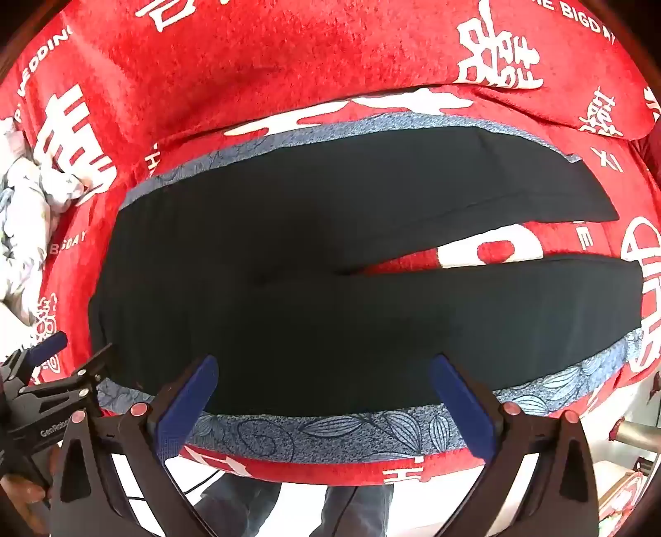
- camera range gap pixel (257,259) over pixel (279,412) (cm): 4.4
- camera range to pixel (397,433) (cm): 18.1
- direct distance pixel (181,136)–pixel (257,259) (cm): 32.8
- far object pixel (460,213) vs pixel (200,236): pixel (200,236)
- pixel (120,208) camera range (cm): 32.5
